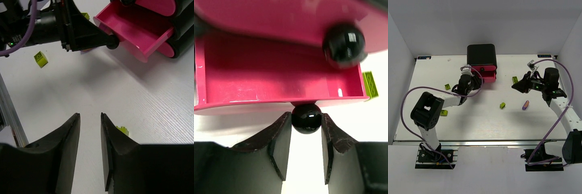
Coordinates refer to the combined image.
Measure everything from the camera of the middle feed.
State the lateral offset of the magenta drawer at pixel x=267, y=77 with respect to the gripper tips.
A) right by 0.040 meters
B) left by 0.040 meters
B
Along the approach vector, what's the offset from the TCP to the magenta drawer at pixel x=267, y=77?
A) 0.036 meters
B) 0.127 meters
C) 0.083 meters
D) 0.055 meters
A
